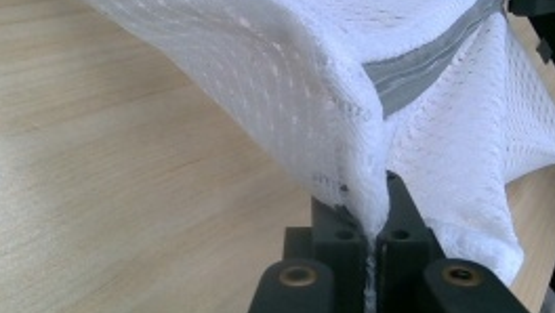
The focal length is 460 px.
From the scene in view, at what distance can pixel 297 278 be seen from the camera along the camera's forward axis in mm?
74

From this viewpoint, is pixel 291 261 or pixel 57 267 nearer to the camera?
pixel 291 261

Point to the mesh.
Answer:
[305, 49]

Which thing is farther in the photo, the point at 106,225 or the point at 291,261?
the point at 106,225

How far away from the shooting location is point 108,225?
12.7cm

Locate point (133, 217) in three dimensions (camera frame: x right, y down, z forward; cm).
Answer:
(-4.1, 1.7, 13.3)

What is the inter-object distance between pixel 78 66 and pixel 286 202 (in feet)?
0.273

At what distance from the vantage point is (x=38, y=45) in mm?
136

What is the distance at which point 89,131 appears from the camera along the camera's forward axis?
13.5 centimetres

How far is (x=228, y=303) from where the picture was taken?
141 millimetres

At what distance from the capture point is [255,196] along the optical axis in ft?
0.540

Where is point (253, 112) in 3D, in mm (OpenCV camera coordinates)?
(-6, -11, 111)

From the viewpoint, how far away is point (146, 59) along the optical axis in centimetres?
15.8

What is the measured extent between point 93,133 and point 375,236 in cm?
9.0

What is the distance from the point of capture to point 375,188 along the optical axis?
0.288 feet

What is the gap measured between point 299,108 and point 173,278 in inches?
2.68

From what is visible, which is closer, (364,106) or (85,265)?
(364,106)

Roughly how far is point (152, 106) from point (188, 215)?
38mm
